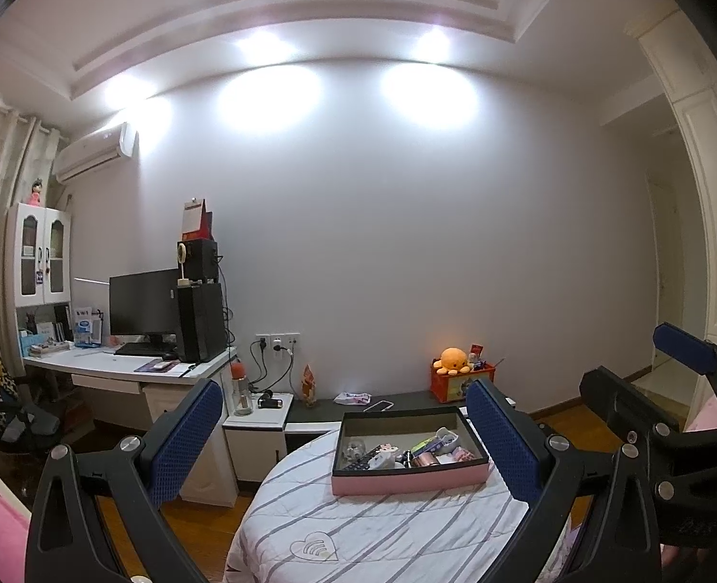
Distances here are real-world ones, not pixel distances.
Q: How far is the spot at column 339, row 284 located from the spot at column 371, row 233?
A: 328 millimeters.
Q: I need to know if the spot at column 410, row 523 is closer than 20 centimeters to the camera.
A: Nope.
